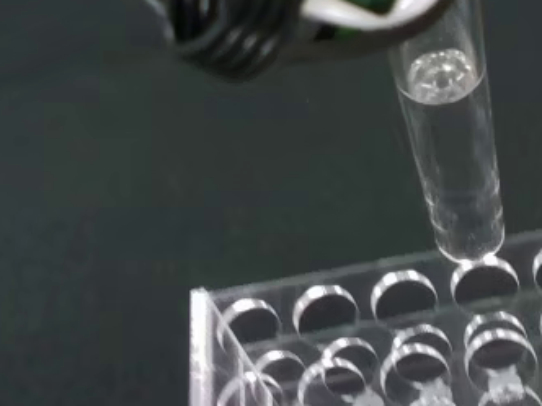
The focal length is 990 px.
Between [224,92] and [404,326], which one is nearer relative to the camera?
[404,326]

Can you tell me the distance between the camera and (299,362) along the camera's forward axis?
14.52 inches

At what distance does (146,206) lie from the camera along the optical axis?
0.436 metres

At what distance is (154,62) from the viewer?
0.487 meters

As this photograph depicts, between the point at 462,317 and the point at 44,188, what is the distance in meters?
0.202

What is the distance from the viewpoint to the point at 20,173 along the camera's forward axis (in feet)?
1.530

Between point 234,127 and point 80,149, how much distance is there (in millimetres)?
74

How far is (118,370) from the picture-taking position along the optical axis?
0.391 metres

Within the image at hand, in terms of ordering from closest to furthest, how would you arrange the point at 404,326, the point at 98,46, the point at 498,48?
the point at 404,326, the point at 498,48, the point at 98,46

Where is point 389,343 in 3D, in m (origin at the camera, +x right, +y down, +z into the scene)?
(0.043, 0.052, 0.365)

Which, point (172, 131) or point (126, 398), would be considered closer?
point (126, 398)

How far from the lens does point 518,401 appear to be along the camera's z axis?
1.114 ft

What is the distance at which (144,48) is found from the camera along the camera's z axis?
495 millimetres

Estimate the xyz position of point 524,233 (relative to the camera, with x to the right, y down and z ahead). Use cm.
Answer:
(9.6, 1.2, 37.6)

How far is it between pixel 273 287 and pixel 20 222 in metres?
0.136

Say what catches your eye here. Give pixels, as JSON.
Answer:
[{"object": "test tube", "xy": [453, 158]}]

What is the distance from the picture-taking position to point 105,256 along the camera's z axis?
42.5cm

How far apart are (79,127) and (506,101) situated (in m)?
0.198
